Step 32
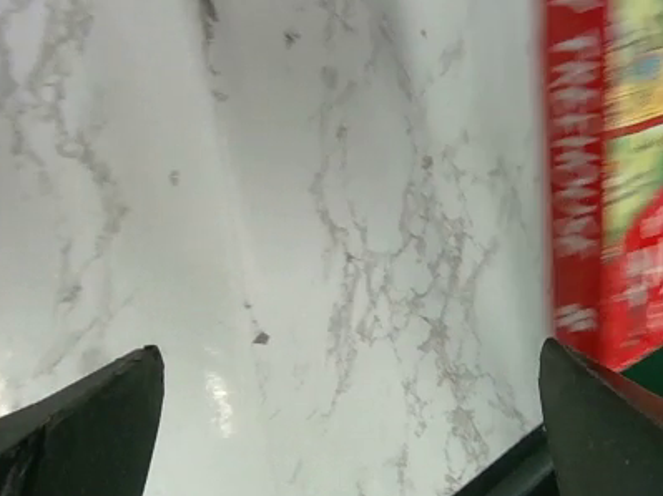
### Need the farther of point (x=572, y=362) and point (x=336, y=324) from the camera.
Point (x=336, y=324)

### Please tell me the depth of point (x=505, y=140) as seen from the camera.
495 mm

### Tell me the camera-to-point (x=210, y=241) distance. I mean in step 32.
302 mm

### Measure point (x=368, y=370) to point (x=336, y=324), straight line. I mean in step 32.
39 mm

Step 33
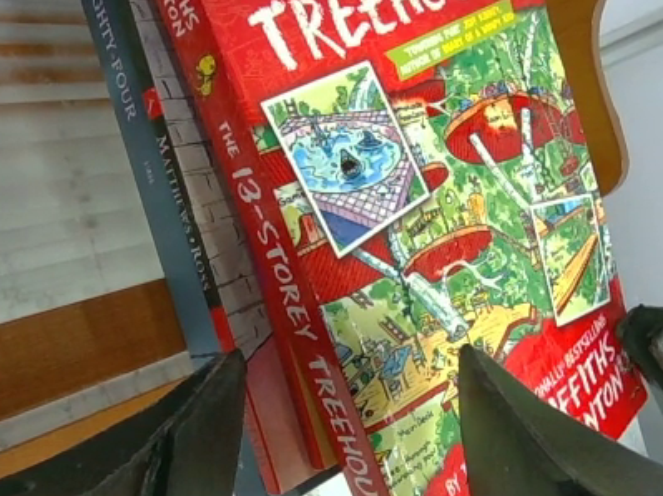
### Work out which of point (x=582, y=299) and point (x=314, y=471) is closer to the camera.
Point (x=314, y=471)

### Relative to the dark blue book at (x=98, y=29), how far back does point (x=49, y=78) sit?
158 mm

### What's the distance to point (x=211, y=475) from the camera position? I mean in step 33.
114 mm

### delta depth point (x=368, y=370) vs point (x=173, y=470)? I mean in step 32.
93 mm

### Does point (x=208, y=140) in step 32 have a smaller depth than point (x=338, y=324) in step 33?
No

